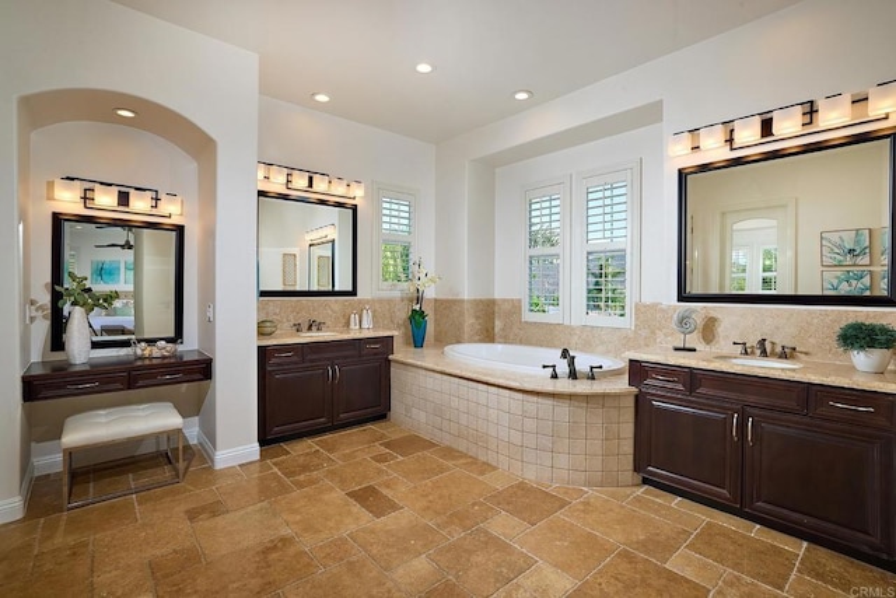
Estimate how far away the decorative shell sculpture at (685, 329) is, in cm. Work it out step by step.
Opposite edges: (685, 307), (685, 351)
True size ≈ 31.3 cm
Size in pixels = 351 − 307 = 44 px
Focal length ≈ 450 px
Distance = focal length × true size ÷ size in pixels = 450 × 31.3 ÷ 44 = 320.1 cm
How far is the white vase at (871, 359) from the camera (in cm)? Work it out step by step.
Opposite edges: (850, 356), (892, 356)
True size ≈ 22.4 cm
Size in pixels = 892 − 850 = 42 px
Distance = focal length × true size ÷ size in pixels = 450 × 22.4 ÷ 42 = 240.0 cm
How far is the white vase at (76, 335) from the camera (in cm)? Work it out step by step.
Opposite edges: (77, 306), (78, 364)
True size ≈ 39.5 cm
Size in pixels = √((78 − 77)² + (364 − 306)²) = 58 px
Distance = focal length × true size ÷ size in pixels = 450 × 39.5 ÷ 58 = 306.5 cm
